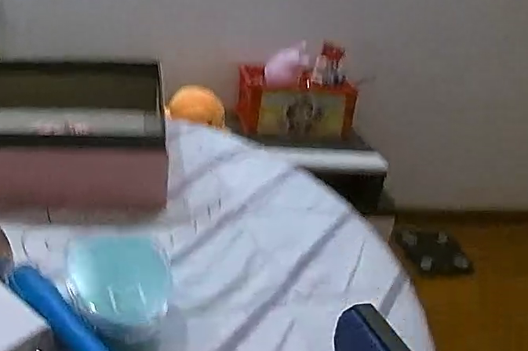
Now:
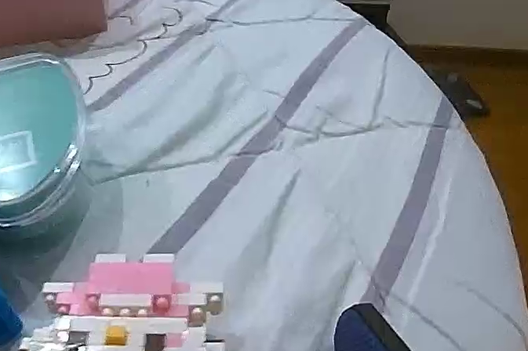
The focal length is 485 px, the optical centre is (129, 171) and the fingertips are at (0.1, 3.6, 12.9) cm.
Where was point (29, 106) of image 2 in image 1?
[136, 268]
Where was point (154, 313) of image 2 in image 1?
out of view
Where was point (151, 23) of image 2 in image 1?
[198, 206]
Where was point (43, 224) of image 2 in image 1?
[145, 338]
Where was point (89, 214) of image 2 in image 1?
[165, 337]
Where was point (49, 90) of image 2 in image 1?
[149, 258]
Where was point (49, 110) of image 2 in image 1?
[151, 272]
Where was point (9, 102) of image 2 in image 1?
[123, 263]
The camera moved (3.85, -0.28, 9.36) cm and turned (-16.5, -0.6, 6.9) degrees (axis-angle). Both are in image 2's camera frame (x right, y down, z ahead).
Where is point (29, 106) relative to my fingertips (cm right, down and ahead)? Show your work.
Same point in image 1: (136, 268)
Lens distortion: small
Corrected for the turn = (136, 268) rotated by (16.5, 0.6, -6.9) degrees = (144, 125)
Parallax in x = 144 − 29 = 115 px
Pixels from centre = 144 − 129 = 15 px
Depth = (focal length × move right − pixels from centre × move ahead) / parallax = (485 × 3.85 − 15 × 9.36) / 115 = (1867.25 − 140.4) / 115 = 1726.85 / 115 = 15.0 cm
Right of the camera = (x − centre x) × depth / focal length = (29 − 129) × 15.0 / 485 = -3.1 cm
Down from the camera = (y − centre y) × depth / focal length = (106 − 171) × 15.0 / 485 = -2.0 cm
From the fingertips = (right, down, depth) − fingertips = (-3.1, -2.0, 15.0) − (0.1, 3.6, 12.9) = (-3.2, -5.6, 2.1) cm
If I closed now, would that point be between the fingertips? no
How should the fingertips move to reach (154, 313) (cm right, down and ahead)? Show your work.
Same point in image 1: out of view, so can't triangulate
Depth ≈ 10.3 cm
Right of the camera = (x − centre x) × depth / focal length = (154 − 129) × 10.3 / 485 = 0.5 cm
Down from the camera = (y − centre y) × depth / focal length = (313 − 171) × 10.3 / 485 = 3.0 cm
From the fingertips = (right, down, depth) − fingertips = (0.5, 3.0, 10.3) − (0.1, 3.6, 12.9) = (0.4, -0.6, -2.6) cm
If I closed now, would that point be between the fingertips? maybe
